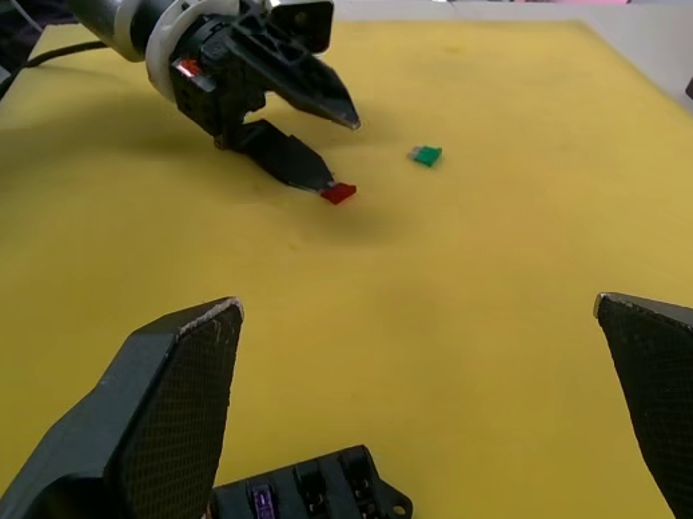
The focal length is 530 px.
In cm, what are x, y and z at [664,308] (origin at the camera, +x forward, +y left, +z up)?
(8.4, -5.3, -0.8)

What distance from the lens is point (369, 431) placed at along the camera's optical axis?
21.4 centimetres

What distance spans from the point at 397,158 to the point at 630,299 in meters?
0.281

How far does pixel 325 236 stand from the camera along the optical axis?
0.990ft

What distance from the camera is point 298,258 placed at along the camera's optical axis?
0.943 ft

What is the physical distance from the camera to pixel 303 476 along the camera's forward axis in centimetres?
17.5

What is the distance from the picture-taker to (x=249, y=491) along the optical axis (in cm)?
17.2

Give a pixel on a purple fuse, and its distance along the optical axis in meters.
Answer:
[263, 514], 0.166 meters

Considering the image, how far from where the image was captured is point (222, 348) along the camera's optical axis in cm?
9.5

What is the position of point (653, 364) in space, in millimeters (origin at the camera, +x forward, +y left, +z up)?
(82, -50, -17)

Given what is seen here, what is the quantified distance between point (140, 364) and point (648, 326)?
79 millimetres

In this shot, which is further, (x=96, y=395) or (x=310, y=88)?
(x=310, y=88)

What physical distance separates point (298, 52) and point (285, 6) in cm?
5.0

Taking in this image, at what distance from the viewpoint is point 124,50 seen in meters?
0.325

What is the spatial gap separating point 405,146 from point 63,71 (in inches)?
10.66

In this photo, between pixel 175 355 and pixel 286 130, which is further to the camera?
pixel 286 130

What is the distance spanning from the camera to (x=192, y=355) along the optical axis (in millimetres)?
79

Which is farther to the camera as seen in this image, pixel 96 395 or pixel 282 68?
pixel 282 68
